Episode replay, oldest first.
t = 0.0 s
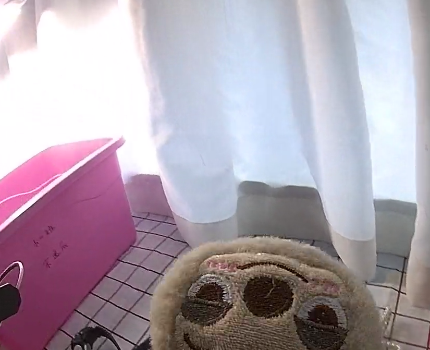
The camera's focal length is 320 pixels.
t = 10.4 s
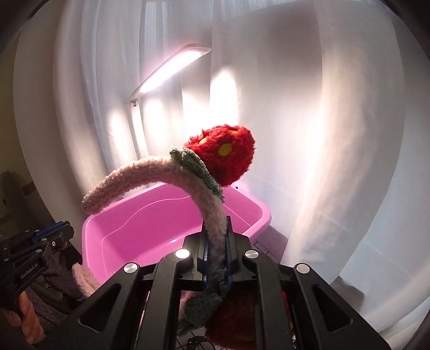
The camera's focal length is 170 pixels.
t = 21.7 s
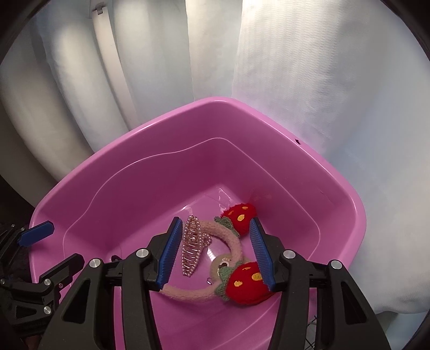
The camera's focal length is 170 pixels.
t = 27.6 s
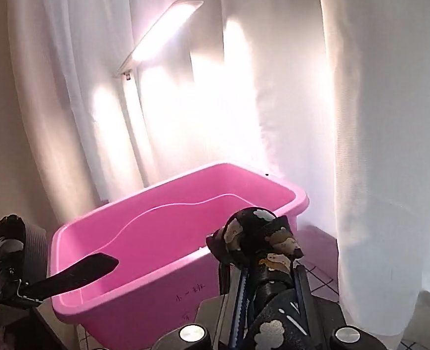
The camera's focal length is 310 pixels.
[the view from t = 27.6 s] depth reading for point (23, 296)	16.6 centimetres
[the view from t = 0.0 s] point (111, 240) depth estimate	50.1 centimetres
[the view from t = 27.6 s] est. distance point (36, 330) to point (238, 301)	139.1 centimetres
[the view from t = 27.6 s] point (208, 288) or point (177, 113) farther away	point (177, 113)
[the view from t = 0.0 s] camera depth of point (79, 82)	50.7 centimetres
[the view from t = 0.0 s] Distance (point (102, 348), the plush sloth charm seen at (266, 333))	37.6 centimetres
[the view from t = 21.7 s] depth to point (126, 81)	24.4 centimetres
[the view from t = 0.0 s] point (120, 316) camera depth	40.5 centimetres
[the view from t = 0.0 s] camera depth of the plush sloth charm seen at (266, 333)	7.5 centimetres
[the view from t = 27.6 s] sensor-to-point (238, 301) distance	9.2 centimetres
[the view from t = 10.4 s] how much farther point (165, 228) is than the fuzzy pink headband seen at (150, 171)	38.1 centimetres
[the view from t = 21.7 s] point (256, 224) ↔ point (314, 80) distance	12.4 centimetres
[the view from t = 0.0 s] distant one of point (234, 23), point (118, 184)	point (118, 184)
